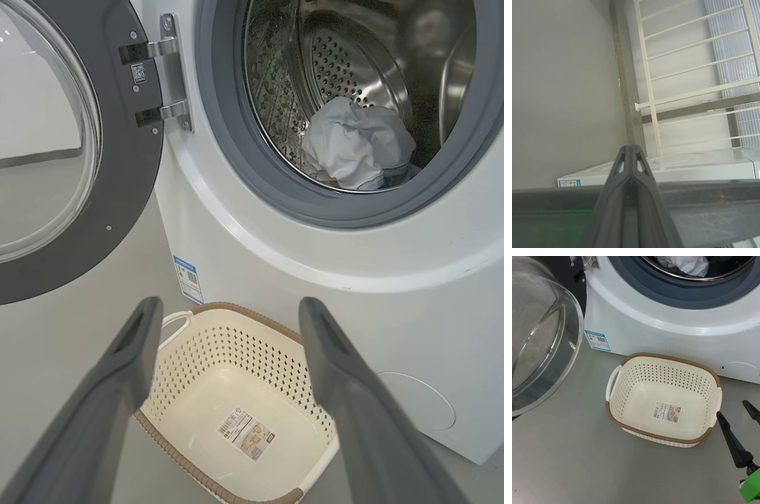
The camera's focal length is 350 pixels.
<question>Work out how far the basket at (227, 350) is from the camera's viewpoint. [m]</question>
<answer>Around 0.582 metres.</answer>
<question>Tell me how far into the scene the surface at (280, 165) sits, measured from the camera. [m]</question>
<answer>Around 0.478 metres.</answer>
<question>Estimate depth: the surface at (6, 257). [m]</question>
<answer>Around 0.395 metres.</answer>
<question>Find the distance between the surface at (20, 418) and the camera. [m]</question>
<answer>Around 0.530 metres.</answer>
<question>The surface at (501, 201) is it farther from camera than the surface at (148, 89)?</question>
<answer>No.</answer>
